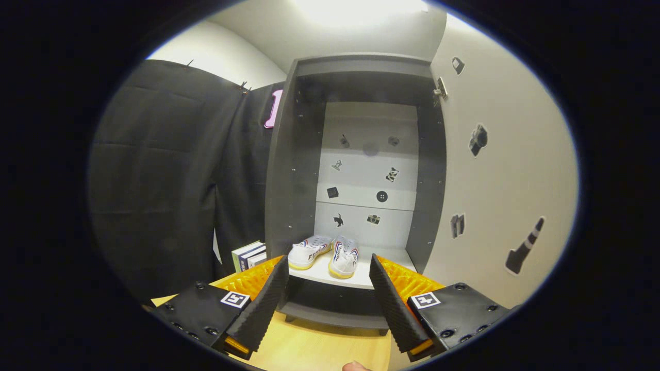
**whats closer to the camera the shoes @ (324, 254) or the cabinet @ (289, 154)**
Pretty sure it's the cabinet.

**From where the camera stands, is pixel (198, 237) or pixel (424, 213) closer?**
Pixel (424, 213) is closer.

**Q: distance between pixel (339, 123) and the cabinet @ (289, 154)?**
Approximately 31.9 cm.

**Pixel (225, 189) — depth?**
Approximately 84.4 cm.

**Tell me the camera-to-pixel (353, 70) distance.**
Pixel (353, 70) sits about 30.7 cm away.

